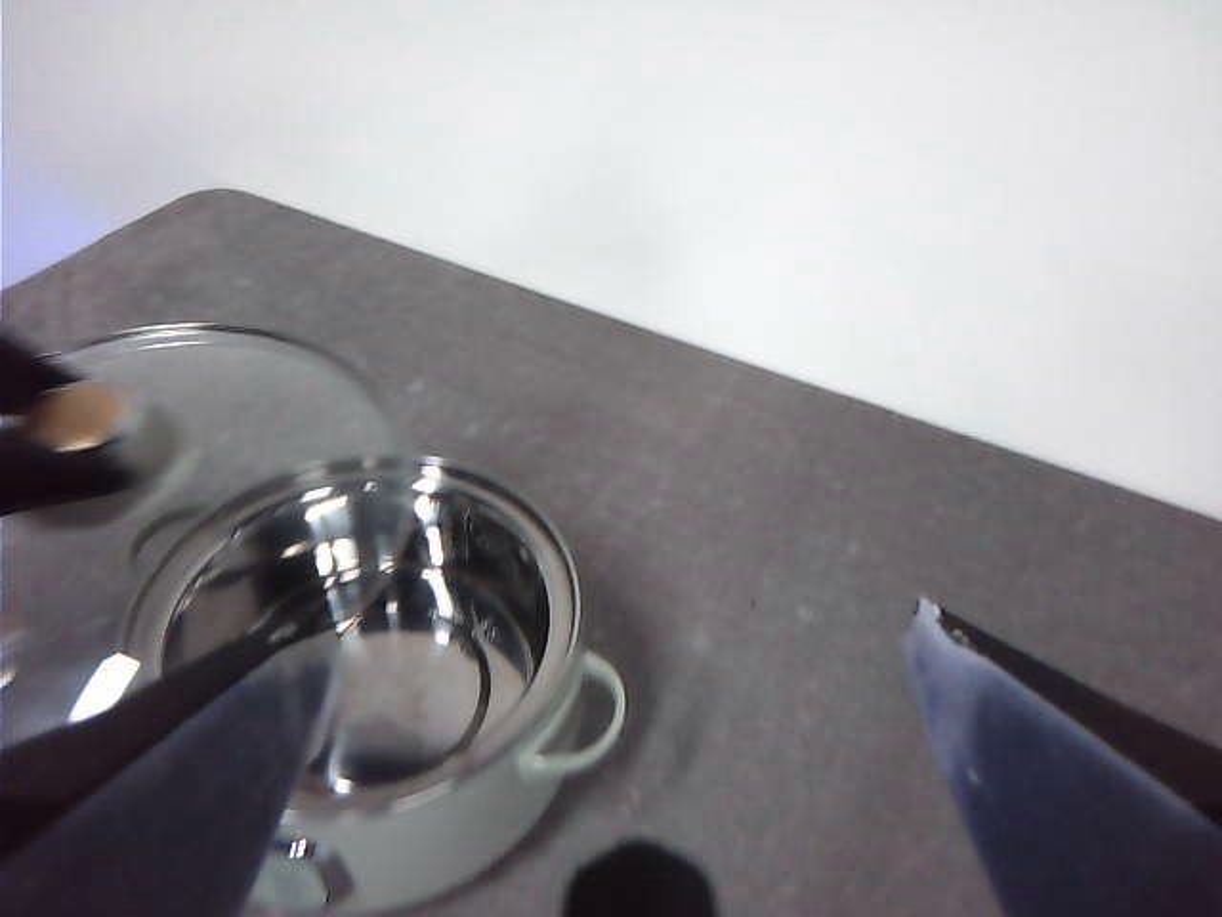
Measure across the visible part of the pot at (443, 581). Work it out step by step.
True size ~ 25.5 cm
Opposite edges: (286, 476), (481, 867)
Size in pixels = sqrt((481 - 286)**2 + (867 - 476)**2) = 437 px
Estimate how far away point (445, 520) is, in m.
0.543
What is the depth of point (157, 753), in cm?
8.6
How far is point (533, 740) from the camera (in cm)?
43.2
